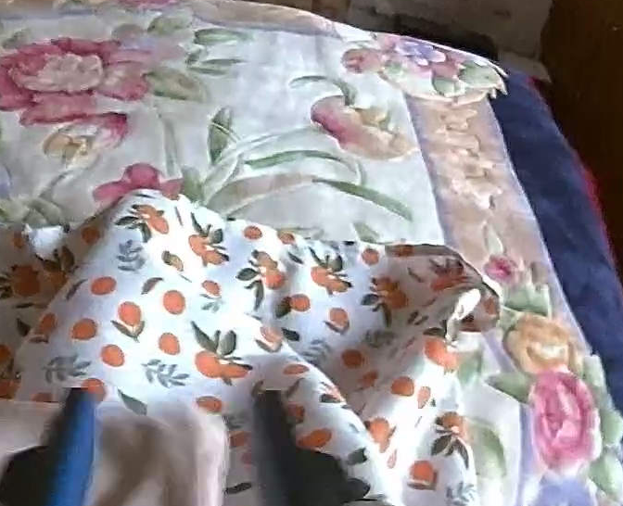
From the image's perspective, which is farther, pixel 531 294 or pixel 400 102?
pixel 400 102

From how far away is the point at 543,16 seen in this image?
1657 mm

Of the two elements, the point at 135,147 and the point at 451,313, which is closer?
the point at 451,313

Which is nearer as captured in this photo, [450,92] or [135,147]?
[135,147]

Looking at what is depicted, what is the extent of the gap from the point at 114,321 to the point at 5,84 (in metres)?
0.547

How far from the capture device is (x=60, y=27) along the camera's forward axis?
0.931 m

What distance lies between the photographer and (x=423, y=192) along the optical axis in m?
0.823

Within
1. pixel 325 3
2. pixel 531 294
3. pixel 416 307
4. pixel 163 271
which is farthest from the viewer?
pixel 325 3

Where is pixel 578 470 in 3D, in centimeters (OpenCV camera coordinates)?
(31.9, 23.7, 57.8)

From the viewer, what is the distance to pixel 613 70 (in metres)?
1.328

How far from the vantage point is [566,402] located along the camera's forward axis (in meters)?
0.633

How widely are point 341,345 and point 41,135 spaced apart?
0.495 meters

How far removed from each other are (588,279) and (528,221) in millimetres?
127

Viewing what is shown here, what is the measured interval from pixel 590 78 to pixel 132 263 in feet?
4.607

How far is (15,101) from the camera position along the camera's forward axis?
0.764 meters

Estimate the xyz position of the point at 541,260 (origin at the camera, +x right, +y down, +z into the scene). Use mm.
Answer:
(336, 10, 790)

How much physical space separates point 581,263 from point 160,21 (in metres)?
0.834

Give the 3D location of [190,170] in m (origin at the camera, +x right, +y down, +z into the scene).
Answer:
(-0.157, -0.108, 0.742)

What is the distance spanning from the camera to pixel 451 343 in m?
0.579

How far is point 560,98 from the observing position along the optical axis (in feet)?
5.126

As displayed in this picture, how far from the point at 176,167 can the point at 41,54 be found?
1.214 feet

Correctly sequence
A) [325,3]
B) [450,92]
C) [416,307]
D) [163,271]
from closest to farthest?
1. [163,271]
2. [416,307]
3. [450,92]
4. [325,3]

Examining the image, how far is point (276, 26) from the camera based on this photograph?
1051 mm
